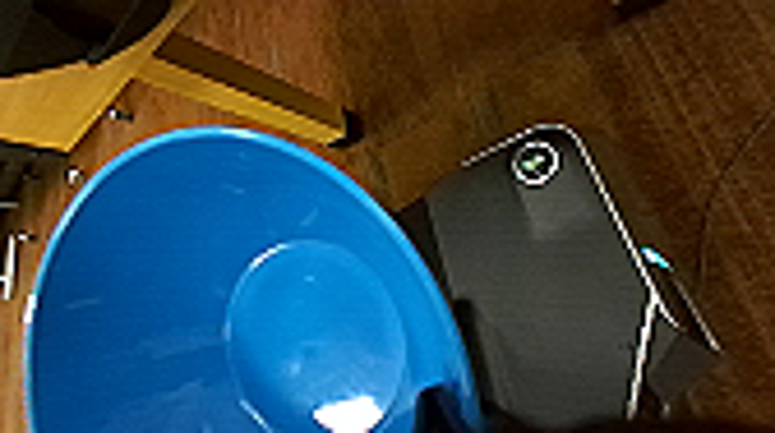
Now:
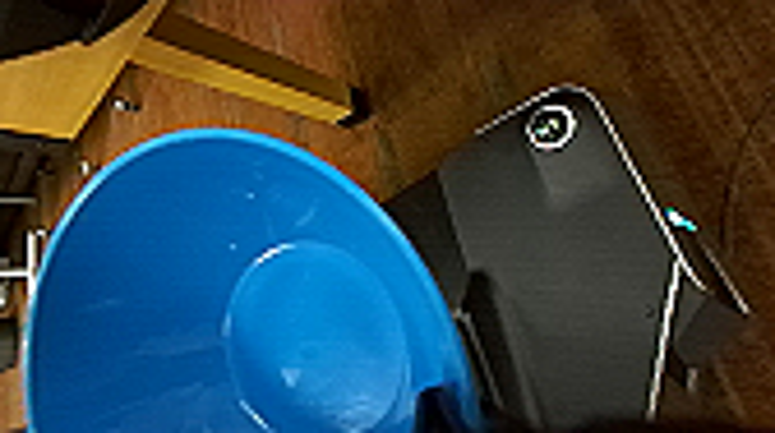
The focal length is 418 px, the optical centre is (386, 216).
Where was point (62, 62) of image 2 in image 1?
[66, 80]
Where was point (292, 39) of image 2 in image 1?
[290, 61]
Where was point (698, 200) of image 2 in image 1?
[675, 236]
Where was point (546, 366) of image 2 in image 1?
[524, 395]
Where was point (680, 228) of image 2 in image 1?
[654, 264]
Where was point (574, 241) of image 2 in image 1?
[554, 274]
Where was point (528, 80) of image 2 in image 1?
[515, 115]
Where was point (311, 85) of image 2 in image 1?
[306, 107]
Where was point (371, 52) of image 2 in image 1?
[366, 78]
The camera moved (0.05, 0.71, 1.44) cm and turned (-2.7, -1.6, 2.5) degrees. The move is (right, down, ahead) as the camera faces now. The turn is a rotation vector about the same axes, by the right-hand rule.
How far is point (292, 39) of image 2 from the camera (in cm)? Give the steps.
Same point in image 1: (290, 61)
Lens distortion: small
With the camera's turn undone = (290, 61) rotated by (2.7, 1.6, -2.5) degrees = (293, 43)
Shift in y = 43 − 39 = 4 px, too small to triangulate
Estimated depth ≈ 131.7 cm
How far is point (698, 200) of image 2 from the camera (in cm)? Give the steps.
Same point in image 1: (675, 236)
Lens distortion: small
With the camera's turn undone = (675, 236) rotated by (2.7, 1.6, -2.5) degrees = (693, 203)
Shift in x = 693 − 698 = -5 px, too small to triangulate
Estimated depth ≈ 64.9 cm
